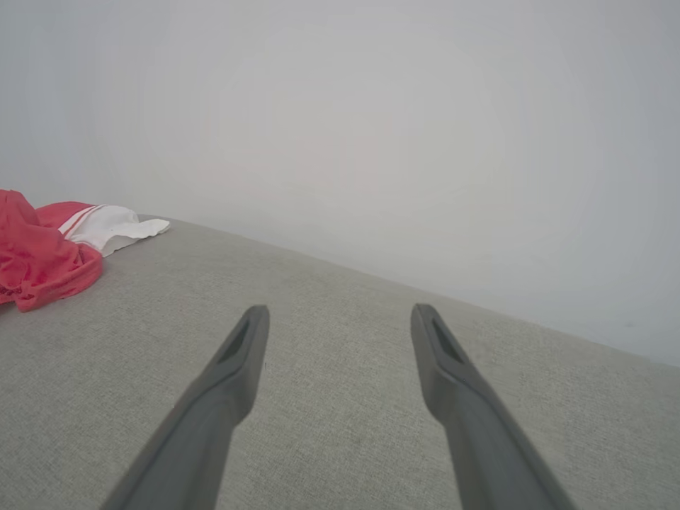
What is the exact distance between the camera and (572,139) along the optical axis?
456mm

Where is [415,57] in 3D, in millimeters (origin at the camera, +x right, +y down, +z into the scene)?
(104, -272, 486)

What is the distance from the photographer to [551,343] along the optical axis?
0.388m

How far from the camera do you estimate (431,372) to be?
8.5cm

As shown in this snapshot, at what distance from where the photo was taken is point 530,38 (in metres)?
0.428

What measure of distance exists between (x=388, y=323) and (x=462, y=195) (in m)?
0.270

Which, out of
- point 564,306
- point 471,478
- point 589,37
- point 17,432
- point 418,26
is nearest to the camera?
point 471,478

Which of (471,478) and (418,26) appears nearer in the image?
(471,478)

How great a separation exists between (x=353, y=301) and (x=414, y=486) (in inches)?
8.12

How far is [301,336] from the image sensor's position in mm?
345

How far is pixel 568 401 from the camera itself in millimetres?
305

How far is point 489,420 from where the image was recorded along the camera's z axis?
69 millimetres

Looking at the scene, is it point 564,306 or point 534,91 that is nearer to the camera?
point 534,91

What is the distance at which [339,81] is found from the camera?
0.540 metres

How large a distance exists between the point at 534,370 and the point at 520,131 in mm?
315

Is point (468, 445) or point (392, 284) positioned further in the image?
point (392, 284)

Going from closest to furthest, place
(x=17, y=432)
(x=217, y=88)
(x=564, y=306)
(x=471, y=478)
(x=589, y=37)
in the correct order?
1. (x=471, y=478)
2. (x=17, y=432)
3. (x=589, y=37)
4. (x=564, y=306)
5. (x=217, y=88)

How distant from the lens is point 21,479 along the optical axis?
0.218 metres

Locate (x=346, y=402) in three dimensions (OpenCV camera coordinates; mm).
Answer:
(5, 118, 281)

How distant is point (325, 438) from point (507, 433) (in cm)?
21.7

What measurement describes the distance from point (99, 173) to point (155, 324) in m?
0.748

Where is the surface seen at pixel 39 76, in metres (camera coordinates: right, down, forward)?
(-0.716, -0.427, 0.795)

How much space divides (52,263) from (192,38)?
46.1 cm
